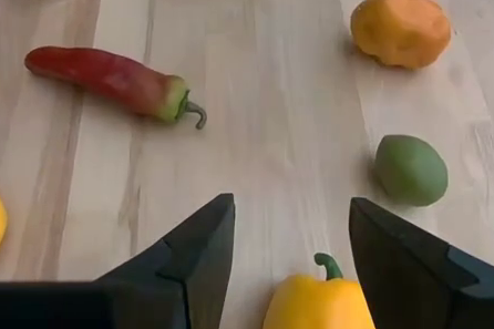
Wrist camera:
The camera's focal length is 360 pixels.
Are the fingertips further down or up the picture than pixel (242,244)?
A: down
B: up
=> B: up
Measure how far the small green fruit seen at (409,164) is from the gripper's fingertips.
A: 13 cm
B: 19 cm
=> B: 19 cm
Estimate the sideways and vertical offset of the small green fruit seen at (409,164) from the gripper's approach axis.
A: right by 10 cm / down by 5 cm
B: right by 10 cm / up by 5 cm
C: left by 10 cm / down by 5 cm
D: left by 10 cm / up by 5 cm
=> A: right by 10 cm / down by 5 cm
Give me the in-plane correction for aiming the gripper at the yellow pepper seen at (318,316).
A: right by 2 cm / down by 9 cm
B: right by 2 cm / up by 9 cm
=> A: right by 2 cm / down by 9 cm
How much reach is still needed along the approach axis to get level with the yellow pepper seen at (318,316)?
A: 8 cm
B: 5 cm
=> B: 5 cm
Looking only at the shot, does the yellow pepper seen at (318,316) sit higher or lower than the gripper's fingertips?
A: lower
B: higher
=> A: lower
